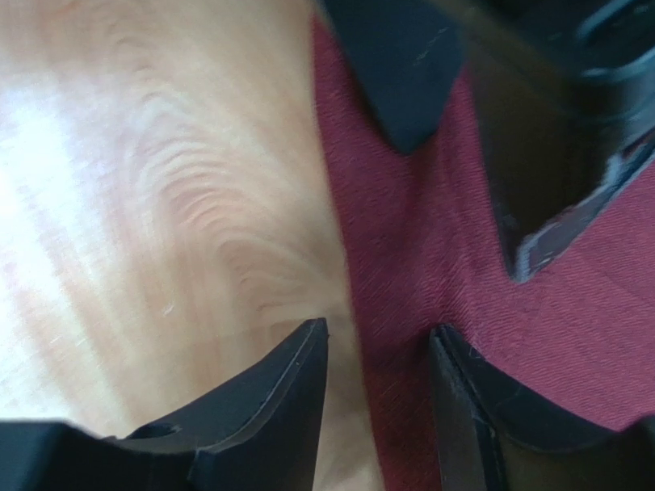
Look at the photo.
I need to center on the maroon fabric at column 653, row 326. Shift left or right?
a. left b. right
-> b. right
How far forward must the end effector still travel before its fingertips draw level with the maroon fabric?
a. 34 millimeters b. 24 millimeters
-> a. 34 millimeters
